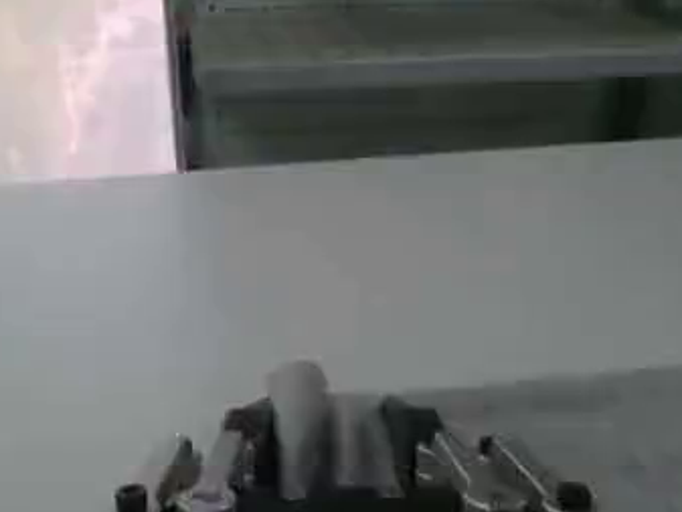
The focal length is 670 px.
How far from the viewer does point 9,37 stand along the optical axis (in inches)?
54.21

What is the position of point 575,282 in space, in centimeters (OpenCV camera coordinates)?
(10.0, 1.1, 29.5)

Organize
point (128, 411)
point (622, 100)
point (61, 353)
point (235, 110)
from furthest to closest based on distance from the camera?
point (622, 100)
point (235, 110)
point (61, 353)
point (128, 411)

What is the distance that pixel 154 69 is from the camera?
4.779 feet

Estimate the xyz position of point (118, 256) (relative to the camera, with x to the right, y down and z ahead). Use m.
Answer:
(-0.102, 0.000, 0.299)

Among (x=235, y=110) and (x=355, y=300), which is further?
(x=235, y=110)

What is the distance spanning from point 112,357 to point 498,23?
3.370 feet

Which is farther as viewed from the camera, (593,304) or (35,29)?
(35,29)

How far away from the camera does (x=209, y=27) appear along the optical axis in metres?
1.015

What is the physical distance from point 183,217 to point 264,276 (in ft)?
0.226

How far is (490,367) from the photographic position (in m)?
0.244

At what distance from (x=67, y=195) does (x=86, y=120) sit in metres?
1.253

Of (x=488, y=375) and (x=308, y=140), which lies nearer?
(x=488, y=375)

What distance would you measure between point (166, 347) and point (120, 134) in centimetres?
138.8

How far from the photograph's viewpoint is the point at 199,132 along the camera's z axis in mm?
1319

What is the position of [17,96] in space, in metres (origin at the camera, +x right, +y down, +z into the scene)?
(-0.723, -0.356, 1.436)

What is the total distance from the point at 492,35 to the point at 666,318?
2.806 ft

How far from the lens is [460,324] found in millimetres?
265

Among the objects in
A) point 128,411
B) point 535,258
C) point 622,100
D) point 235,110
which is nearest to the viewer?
point 128,411

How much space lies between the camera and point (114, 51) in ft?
4.689

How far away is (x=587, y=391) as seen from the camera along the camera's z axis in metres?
0.236

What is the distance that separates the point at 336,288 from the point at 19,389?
0.129m

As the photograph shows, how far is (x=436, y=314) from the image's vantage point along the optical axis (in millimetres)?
269
